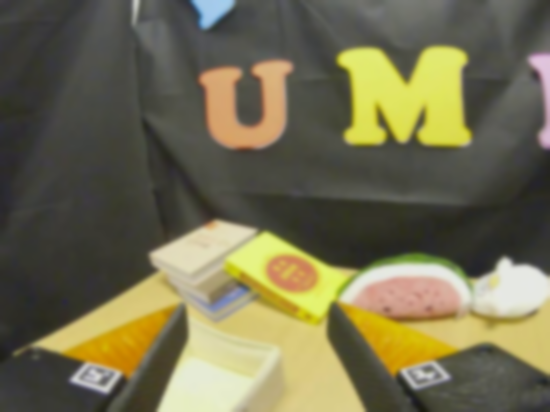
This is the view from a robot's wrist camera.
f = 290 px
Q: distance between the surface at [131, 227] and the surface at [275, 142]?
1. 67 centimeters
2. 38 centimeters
1
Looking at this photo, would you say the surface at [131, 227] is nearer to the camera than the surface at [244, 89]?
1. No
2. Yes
1
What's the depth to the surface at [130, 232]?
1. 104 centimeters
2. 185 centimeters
1
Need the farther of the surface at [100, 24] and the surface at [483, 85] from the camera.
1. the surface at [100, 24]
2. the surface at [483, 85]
1
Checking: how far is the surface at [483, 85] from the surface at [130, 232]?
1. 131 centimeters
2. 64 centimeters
1
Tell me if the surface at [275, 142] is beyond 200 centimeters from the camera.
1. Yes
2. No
2
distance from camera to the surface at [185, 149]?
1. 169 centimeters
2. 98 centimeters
2
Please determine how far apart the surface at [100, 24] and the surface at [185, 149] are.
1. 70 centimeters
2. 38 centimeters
1
